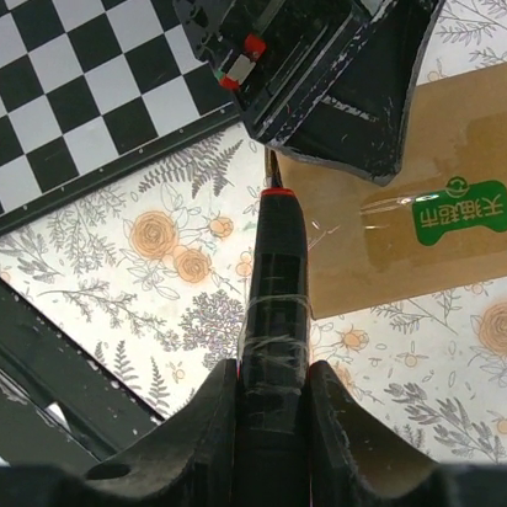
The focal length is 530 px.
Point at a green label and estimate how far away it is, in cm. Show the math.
Position in the image: (465, 206)
Opposite edges: (455, 177), (465, 228)
Size in the image = sqrt((465 - 455)^2 + (228 - 177)^2) = 52 px
Real size: about 2.3 cm
Distance from the camera = focal length * real size / size in the image = 530 * 2.3 / 52 = 23.4 cm
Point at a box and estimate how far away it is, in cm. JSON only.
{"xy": [443, 230], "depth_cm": 23.9}
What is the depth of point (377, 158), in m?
0.222
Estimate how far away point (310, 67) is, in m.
0.163
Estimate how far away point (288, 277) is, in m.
0.151
